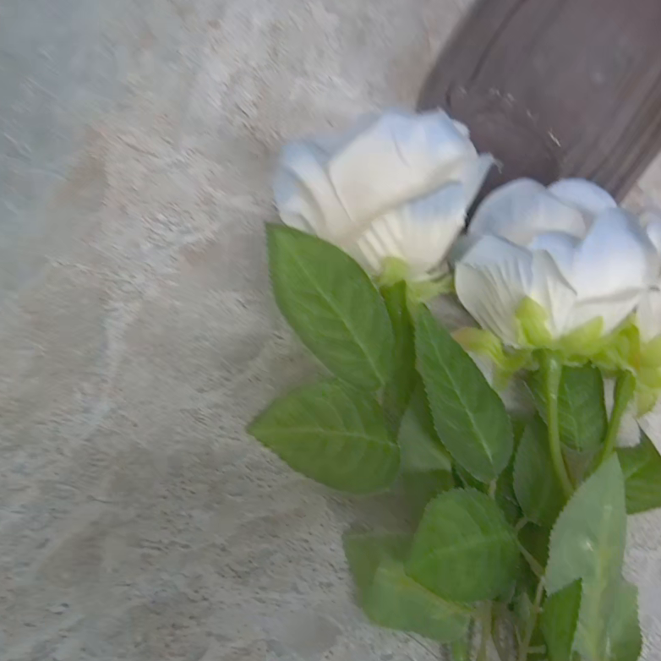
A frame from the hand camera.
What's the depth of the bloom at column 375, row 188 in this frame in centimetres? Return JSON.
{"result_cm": 18.5}
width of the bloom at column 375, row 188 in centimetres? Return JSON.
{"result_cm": 5.9}
